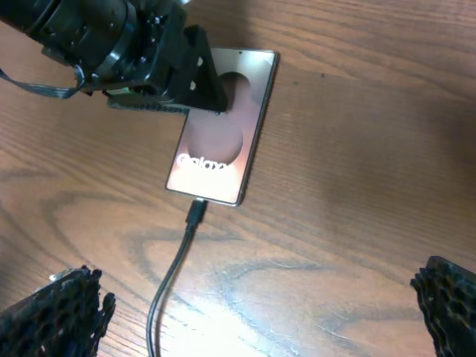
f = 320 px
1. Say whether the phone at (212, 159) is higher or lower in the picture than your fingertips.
higher
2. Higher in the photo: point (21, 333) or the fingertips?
the fingertips
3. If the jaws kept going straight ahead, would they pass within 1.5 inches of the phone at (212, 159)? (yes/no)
no
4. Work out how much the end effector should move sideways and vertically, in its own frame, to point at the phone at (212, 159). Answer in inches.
1.5 inches to the left / 1.7 inches down
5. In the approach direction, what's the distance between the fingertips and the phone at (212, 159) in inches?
approx. 8.7 inches
